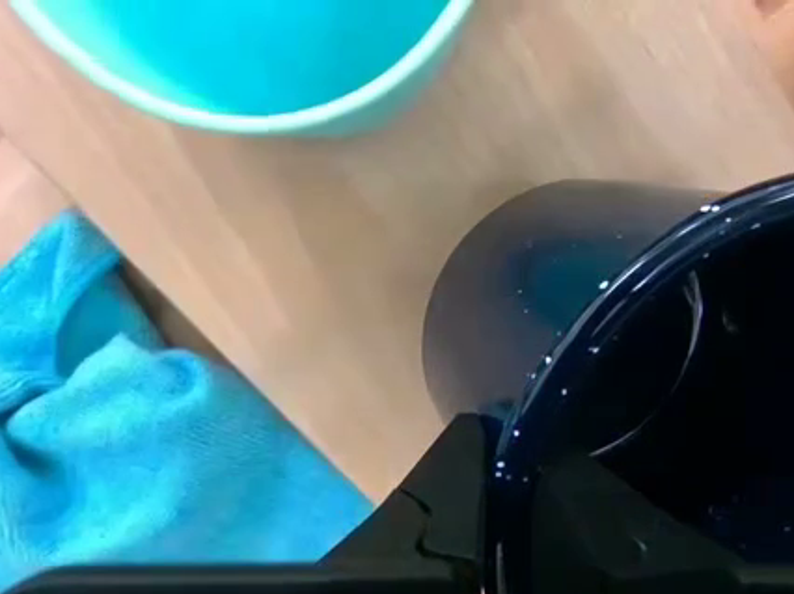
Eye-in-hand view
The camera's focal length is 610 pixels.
The forward offset of the small teal mug at pixel (245, 54) from the gripper's fingertips along the approach axis is 9.8 centimetres.
The small teal mug at pixel (245, 54) is positioned to the gripper's left.
